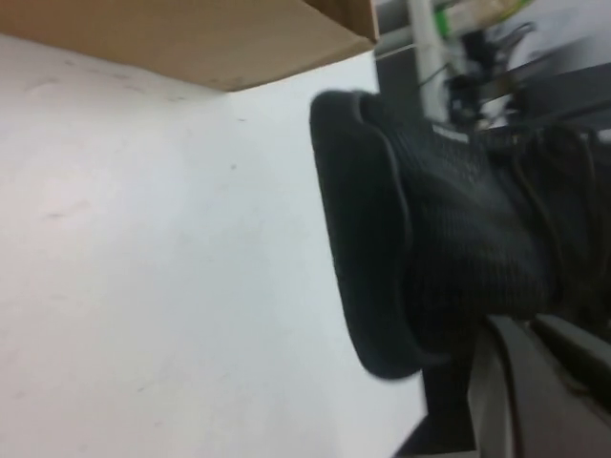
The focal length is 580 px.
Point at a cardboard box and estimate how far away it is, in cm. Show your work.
Position in the image: (239, 43)
Endpoints: (52, 45), (372, 45)
Size in pixels = 372 - 52 = 320 px
Actual size ≈ 20.1 cm
Depth = focal length * actual size / size in pixels = 580 * 20.1 / 320 = 36.4 cm
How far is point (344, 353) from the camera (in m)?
0.59
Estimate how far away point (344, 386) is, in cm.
58.2
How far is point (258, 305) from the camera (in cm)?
45.8
